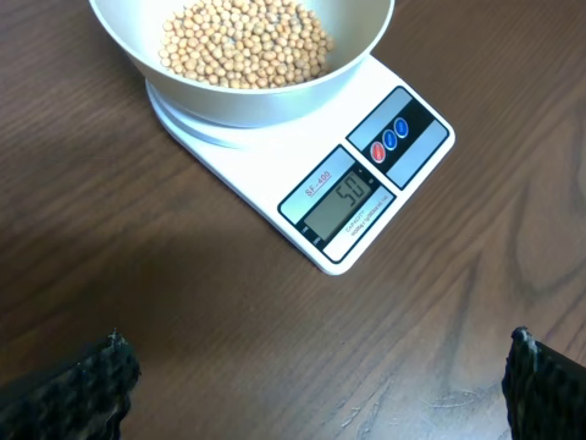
Prompt: Quick check: how far is point [256, 55] from point [194, 204]? (in centimetres) Answer in a sentence.
Response: It's about 11.1 cm.

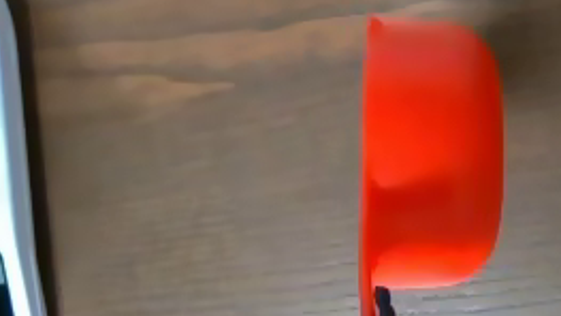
Prompt: Quick check: how far is point [246, 129] from point [265, 180]? (in centimetres) Answer in a sentence.
Response: It's about 2.2 cm.

